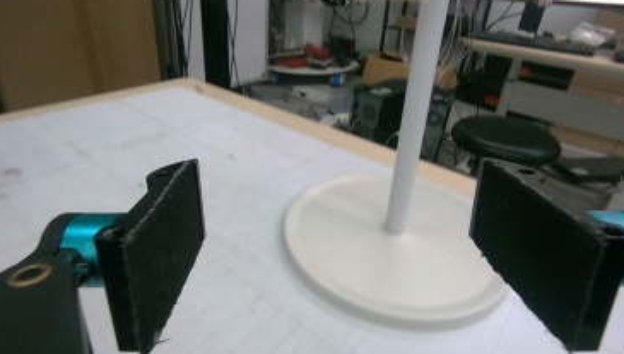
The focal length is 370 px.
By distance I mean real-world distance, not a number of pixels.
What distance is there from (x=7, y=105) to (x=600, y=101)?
8.424 ft

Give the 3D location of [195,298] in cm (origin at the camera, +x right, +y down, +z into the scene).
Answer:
(-8.9, 9.3, 28.3)

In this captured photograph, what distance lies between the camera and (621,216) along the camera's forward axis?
0.250 ft

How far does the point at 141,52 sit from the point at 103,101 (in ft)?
4.979

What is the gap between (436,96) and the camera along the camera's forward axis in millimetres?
1777

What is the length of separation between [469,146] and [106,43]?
68.14 inches

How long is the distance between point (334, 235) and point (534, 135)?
1071 mm

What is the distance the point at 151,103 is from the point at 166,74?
5.655 feet

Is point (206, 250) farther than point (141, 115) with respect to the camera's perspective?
No

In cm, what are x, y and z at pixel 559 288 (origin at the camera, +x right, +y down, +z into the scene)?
(4.7, 2.1, 7.2)

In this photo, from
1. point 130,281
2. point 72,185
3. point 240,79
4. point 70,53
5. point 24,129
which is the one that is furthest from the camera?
point 240,79

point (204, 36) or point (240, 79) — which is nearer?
point (204, 36)

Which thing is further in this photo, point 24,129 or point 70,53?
point 70,53

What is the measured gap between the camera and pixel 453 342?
0.873 feet

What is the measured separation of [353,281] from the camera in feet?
0.965

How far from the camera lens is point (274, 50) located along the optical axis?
306.4 centimetres

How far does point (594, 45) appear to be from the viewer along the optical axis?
4.550 ft

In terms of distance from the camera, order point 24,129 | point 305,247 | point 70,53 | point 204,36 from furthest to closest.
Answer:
point 70,53 → point 204,36 → point 24,129 → point 305,247

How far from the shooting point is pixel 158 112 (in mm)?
606

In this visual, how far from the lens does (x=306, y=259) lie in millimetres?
312

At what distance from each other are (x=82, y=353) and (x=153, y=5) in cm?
235.0

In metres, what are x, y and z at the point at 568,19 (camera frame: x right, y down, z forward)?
(1.294, -0.796, 1.884)

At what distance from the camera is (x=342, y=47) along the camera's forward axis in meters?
3.284
